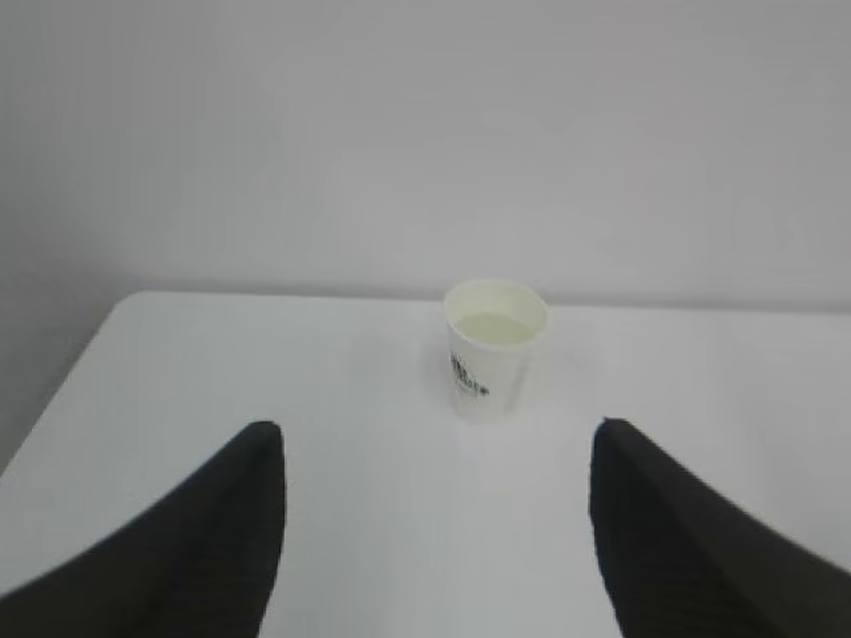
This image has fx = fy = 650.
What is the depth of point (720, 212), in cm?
64.3
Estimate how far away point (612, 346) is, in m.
0.650
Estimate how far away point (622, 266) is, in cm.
69.6
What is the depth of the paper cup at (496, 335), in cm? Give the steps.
True size ≈ 11.8 cm
Edge pixels: (496, 281), (496, 419)
Size in pixels = 419 - 281 = 138 px
Depth = focal length · true size / size in pixels = 650 · 11.8 / 138 = 55.6 cm
